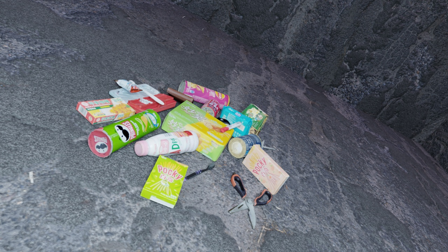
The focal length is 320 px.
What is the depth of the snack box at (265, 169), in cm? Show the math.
Opposite edges: (248, 151), (282, 185)
Physical span ≈ 15.8 cm
Apparent span = √((282 − 248)² + (185 − 151)²) = 48 px
Distance = focal length × physical span / apparent span = 320 × 15.8 / 48 = 105.3 cm
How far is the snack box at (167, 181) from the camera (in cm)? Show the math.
Opposite edges: (173, 159), (156, 202)
Physical span ≈ 11.6 cm
Apparent span = √((173 − 156)² + (202 − 159)²) = 46 px
Distance = focal length × physical span / apparent span = 320 × 11.6 / 46 = 80.7 cm
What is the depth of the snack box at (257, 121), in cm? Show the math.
Opposite edges: (241, 112), (261, 128)
Physical span ≈ 10.5 cm
Apparent span = √((261 − 241)² + (128 − 112)²) = 26 px
Distance = focal length × physical span / apparent span = 320 × 10.5 / 26 = 129.2 cm
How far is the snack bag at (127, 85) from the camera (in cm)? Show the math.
Opposite edges: (115, 80), (139, 91)
Physical span ≈ 8.9 cm
Apparent span = √((139 − 115)² + (91 − 80)²) = 26 px
Distance = focal length × physical span / apparent span = 320 × 8.9 / 26 = 109.5 cm
